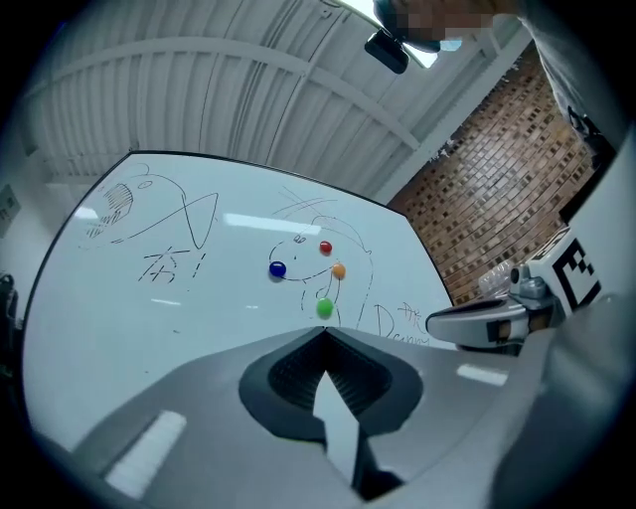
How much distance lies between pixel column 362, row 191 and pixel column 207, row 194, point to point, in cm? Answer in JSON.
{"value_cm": 194.7}
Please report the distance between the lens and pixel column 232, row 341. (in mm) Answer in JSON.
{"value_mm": 167}
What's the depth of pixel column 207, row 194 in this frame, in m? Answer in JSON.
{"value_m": 0.279}
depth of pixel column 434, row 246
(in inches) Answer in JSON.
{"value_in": 43.0}
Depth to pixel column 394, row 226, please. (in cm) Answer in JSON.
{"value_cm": 56.6}
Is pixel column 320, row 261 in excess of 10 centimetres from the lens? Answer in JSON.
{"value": true}
